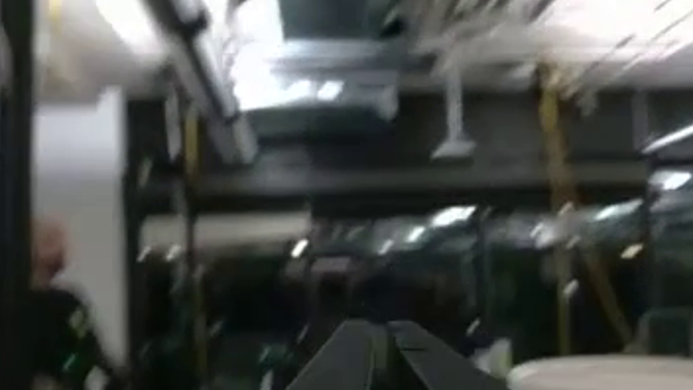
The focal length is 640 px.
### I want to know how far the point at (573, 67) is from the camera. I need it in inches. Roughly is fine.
171

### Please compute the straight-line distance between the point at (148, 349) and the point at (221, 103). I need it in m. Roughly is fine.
1.88

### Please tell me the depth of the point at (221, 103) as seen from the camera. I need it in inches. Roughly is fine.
122

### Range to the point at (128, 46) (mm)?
3887

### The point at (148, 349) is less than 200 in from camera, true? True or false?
True.

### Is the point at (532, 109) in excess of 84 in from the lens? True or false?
True.

